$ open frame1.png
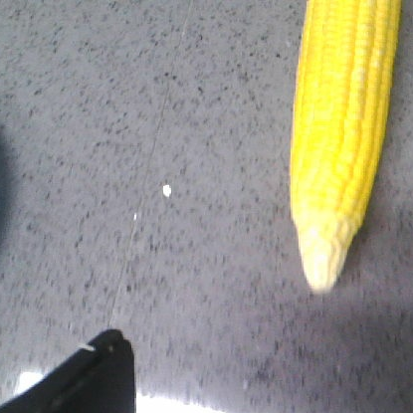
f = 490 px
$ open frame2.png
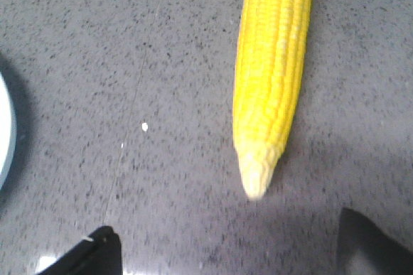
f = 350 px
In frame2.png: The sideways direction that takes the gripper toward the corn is right.
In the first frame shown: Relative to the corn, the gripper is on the left.
